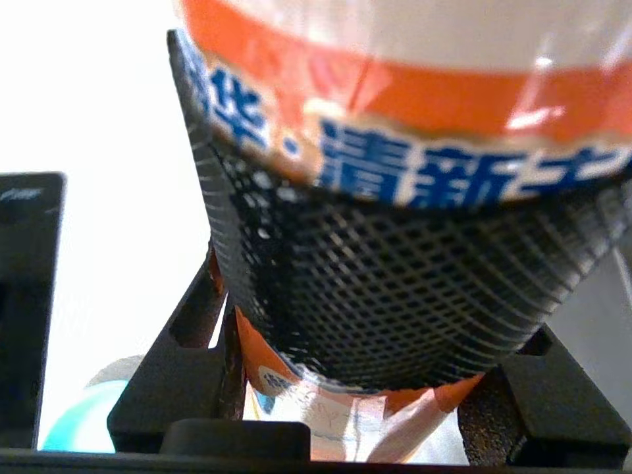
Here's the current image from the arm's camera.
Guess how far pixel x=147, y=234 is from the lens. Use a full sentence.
The estimated depth of pixel x=147, y=234 from the camera is 43.5 cm.
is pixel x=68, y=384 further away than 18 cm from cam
yes
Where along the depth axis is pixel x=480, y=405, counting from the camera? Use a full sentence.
Pixel x=480, y=405 sits 8.9 cm from the camera.
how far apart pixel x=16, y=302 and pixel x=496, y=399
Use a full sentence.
The direct distance between pixel x=16, y=302 and pixel x=496, y=399 works out to 44.2 cm.
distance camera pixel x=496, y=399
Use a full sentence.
The distance from the camera to pixel x=496, y=399 is 8.3 cm.
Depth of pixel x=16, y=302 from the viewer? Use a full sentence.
The camera is separated from pixel x=16, y=302 by 39.0 cm.
